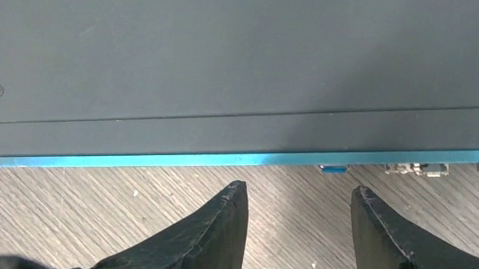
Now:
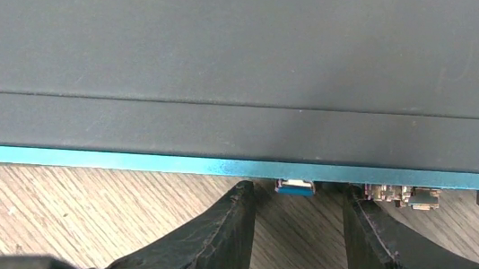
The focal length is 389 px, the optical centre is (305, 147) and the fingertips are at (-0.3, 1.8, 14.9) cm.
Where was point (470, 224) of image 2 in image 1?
out of view
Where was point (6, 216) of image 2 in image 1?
[132, 197]
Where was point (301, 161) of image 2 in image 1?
[328, 151]
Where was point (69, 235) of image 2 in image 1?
[176, 208]
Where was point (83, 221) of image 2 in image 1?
[184, 197]
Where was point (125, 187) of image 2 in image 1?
[210, 171]
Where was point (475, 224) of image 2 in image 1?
out of view
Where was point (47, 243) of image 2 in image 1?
[161, 214]
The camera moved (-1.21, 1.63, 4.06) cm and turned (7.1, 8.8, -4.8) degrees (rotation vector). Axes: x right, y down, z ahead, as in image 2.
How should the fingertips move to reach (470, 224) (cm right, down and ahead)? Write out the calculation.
In image 1: out of view, so can't triangulate
Estimated depth ≈ 15.2 cm
Right of the camera = (x − centre x) × depth ÷ focal length = (470 − 305) × 15.2 ÷ 389 = 6.4 cm
Down from the camera = (y − centre y) × depth ÷ focal length = (224 − 147) × 15.2 ÷ 389 = 3.0 cm
From the fingertips = (right, down, depth) − fingertips = (6.4, 3.0, 15.2) − (-0.3, 1.8, 14.9) = (6.7, 1.2, 0.3) cm
Is that point where the fingertips would close? no
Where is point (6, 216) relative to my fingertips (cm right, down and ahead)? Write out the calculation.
In image 1: (132, 197)
Lens distortion: small
Without the rotation = (132, 197) rotated by (-7.1, -8.8, 4.8) degrees = (43, 235)
Shift in x = 43 − 6 = 37 px
Pixels from centre = 43 − 305 = -262 px
Depth = (focal length × move right − pixels from centre × move ahead) ÷ shift = (389 × (-1.21) − (-262) × 4.06) ÷ 37 = (-470.69 − (-1063.72)) ÷ 37 = 593.03 ÷ 37 = 16.0 cm
Right of the camera ≈ -12.5 cm
Down from the camera ≈ 2.9 cm
From the fingertips = (right, down, depth) − fingertips = (-12.5, 2.9, 16.0) − (-0.3, 1.8, 14.9) = (-12.2, 1.1, 1.1) cm
Is that point where the fingertips would close? no
